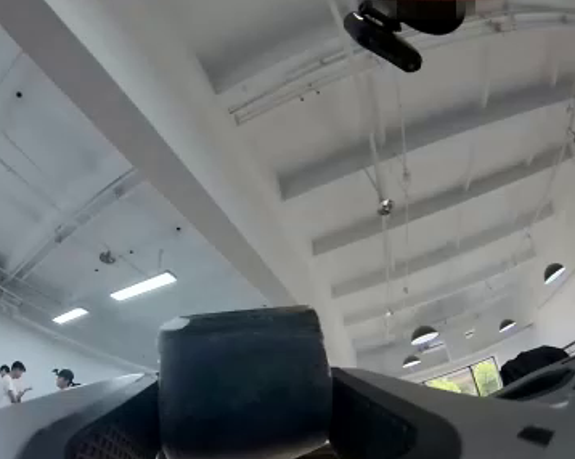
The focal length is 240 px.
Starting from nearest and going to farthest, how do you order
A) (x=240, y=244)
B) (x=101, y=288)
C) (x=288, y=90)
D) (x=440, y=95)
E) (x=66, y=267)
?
(x=240, y=244) → (x=288, y=90) → (x=440, y=95) → (x=66, y=267) → (x=101, y=288)

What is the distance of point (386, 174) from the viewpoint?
3249 mm

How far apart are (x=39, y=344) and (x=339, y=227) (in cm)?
704.8

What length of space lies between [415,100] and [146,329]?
7.64m

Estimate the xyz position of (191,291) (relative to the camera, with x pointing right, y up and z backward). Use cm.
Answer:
(-200.4, -129.6, -472.3)

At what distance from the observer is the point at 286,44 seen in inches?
78.07

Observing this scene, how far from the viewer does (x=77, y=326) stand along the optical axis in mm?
4587

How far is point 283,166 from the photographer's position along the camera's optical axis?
3.05 m

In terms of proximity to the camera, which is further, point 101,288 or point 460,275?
point 460,275

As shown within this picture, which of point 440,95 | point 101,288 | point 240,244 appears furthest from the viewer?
point 101,288

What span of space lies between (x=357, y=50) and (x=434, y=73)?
0.98 metres

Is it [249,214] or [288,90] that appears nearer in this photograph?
[249,214]

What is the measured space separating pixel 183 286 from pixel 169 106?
413.2 cm

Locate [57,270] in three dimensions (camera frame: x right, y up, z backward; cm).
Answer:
(-455.5, -71.0, -348.7)

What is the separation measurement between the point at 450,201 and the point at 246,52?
3731 mm

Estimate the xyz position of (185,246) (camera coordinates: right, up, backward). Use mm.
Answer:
(-1663, -257, -3726)

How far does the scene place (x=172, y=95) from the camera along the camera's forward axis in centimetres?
124.6

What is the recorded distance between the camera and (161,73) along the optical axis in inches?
47.51

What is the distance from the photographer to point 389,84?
7.889 feet

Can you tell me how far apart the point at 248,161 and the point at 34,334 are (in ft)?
20.33

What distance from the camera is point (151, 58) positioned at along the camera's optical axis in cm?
115.0

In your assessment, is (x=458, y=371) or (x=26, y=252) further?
(x=458, y=371)

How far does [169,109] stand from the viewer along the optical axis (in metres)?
1.15
